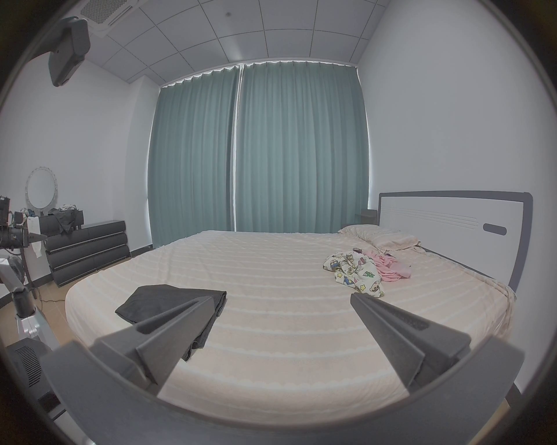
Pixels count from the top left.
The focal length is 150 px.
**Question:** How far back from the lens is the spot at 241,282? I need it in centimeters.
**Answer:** From where the picture was taken, the spot at 241,282 is about 60.9 cm away.

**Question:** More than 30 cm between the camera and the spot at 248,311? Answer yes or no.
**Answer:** Yes.

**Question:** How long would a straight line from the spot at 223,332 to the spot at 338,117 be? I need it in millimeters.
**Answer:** A string stretched from the spot at 223,332 to the spot at 338,117 would measure 2366 mm.

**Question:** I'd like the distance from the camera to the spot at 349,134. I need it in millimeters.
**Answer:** Seen from the camera, the spot at 349,134 lies at a depth of 1710 mm.

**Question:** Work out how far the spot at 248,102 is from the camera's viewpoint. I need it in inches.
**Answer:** The spot at 248,102 sits 67.1 in from the camera.

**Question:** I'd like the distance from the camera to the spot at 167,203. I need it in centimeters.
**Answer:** The spot at 167,203 sits 199.5 cm from the camera.

